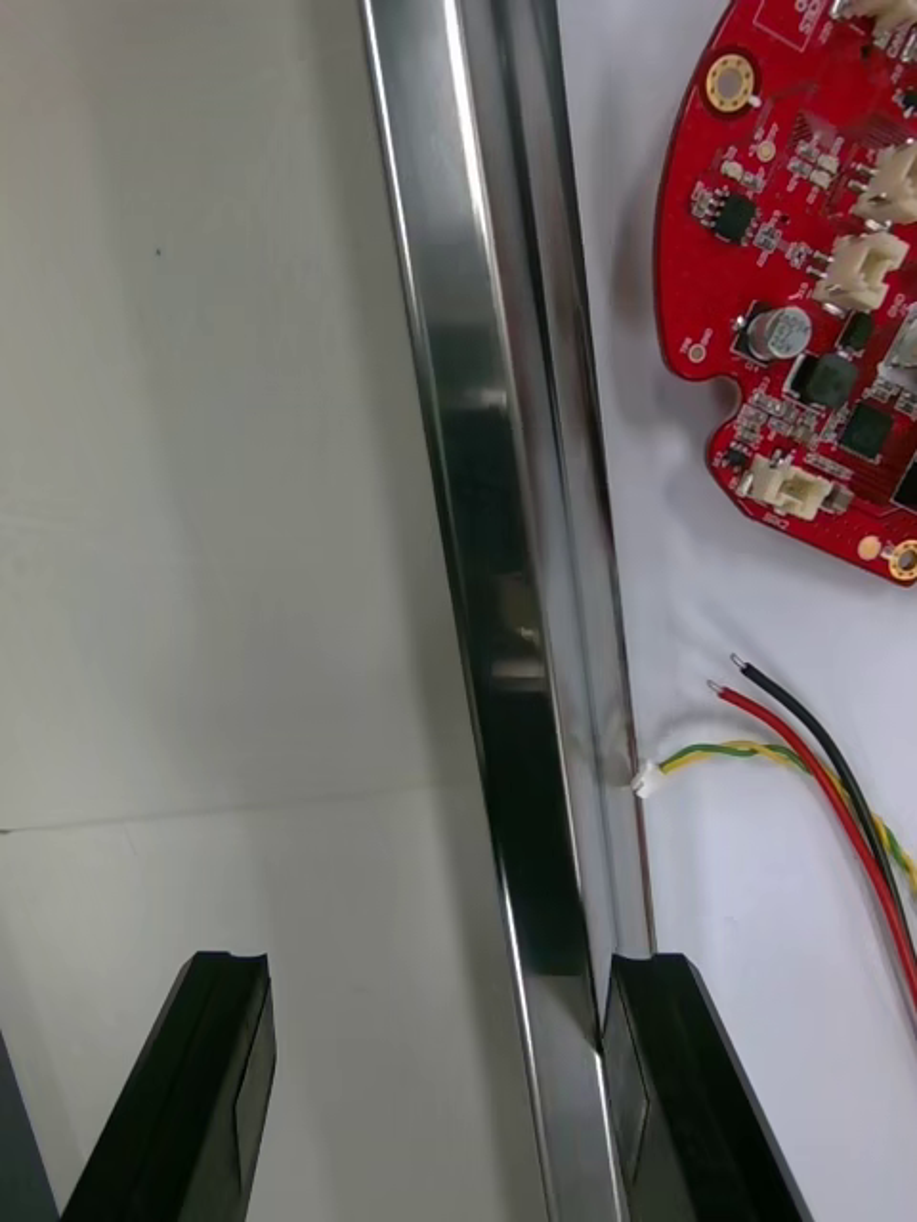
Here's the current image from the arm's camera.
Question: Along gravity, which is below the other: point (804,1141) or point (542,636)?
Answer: Point (804,1141)

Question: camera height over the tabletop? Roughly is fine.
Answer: 12 centimetres

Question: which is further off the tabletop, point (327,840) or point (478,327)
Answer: Point (478,327)

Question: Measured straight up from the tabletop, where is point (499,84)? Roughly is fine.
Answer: 2 centimetres

